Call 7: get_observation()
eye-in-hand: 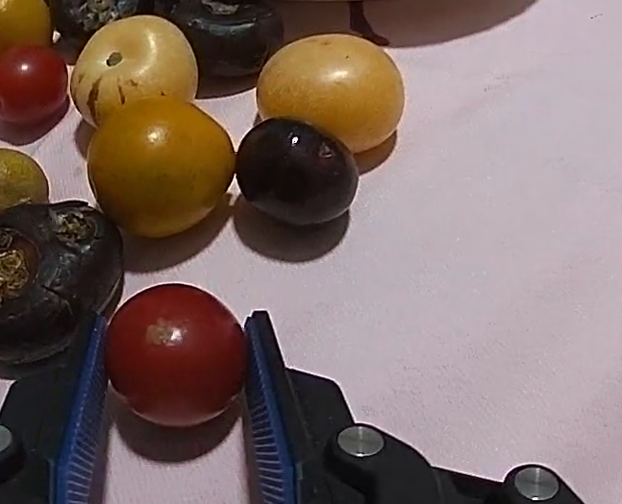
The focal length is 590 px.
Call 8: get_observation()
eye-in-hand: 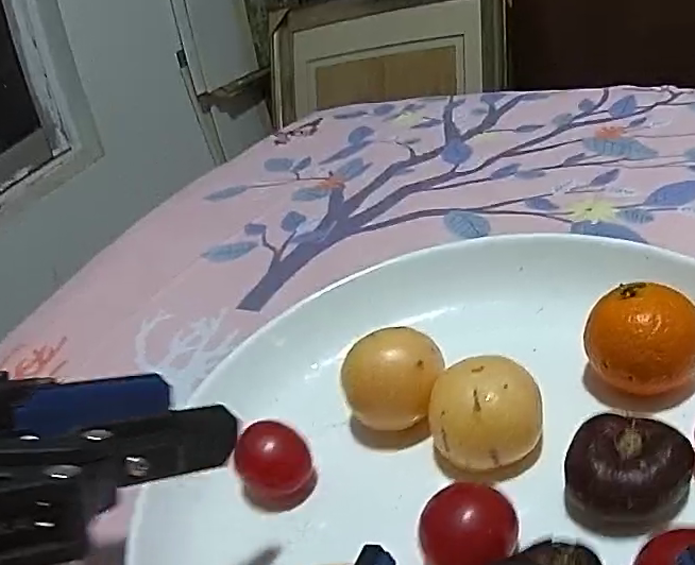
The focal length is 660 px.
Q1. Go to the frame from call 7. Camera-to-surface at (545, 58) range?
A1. approximately 0.206 m

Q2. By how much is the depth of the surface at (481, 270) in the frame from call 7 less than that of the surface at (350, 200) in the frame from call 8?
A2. 0.347 m

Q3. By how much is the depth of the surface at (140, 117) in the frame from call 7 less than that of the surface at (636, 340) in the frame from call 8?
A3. 0.072 m

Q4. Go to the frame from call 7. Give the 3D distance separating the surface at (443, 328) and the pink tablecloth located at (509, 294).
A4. approximately 0.021 m

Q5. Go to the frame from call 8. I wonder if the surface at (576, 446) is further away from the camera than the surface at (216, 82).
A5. no

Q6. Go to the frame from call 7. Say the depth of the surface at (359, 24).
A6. approximately 0.219 m

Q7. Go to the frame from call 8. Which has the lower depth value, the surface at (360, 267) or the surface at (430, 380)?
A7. the surface at (430, 380)

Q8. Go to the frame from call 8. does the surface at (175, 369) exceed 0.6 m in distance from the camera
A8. no

